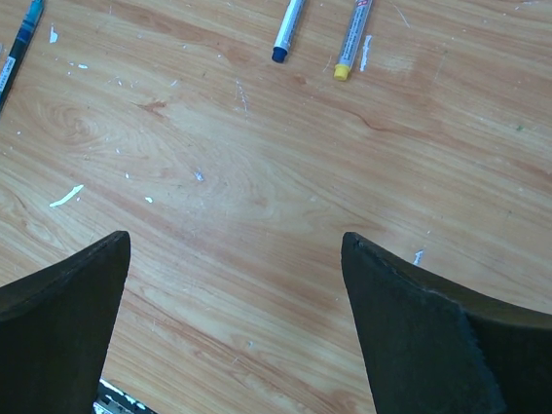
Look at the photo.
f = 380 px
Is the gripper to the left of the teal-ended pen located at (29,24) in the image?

No.

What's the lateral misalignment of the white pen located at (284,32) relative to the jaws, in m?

0.039 to the right

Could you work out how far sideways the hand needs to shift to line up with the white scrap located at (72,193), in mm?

125 to the left

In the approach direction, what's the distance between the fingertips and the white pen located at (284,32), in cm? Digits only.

17.3

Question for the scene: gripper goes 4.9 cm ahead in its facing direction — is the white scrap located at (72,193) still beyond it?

Yes.

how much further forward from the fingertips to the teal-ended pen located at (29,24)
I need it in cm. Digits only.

23.1

